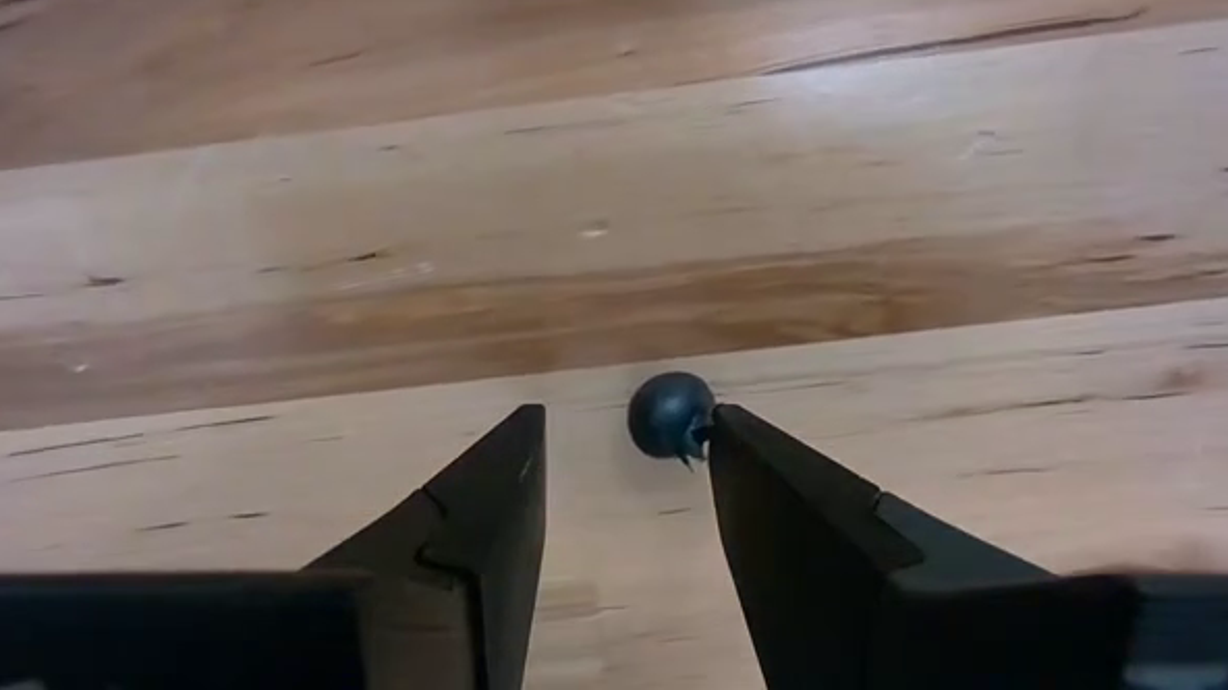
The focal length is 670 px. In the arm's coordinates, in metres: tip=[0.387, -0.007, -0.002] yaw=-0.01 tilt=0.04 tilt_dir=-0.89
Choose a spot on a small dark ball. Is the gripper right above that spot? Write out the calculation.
Small dark ball: pixel (668, 415)
Where the gripper would land: (637, 419)
Gap right in the image ~ 0.005 m
Gap up in the image ~ 0.001 m
Image right, in the arm's axes = (cos(yaw), sin(yaw)) = (cos(-0.01), sin(-0.01)) = (1.000, -0.010)
Image up, in the arm's axes = (-sin(yaw), cos(yaw)) = (0.010, 1.000)
Move = gap right * image right + gap up * image up = 0.005 * (1.000, -0.010) + 0.001 * (0.010, 1.000) = (0.005, 0.001) m
Target = tip + move = (0.387, -0.007) + (0.005, 0.001) = (0.392, -0.006) m
Distance to move = sqrt(0.005**2 + 0.001**2) = 0.005 m
Lined up (within 0.02 m)? 0.005 < 0.02, so yes
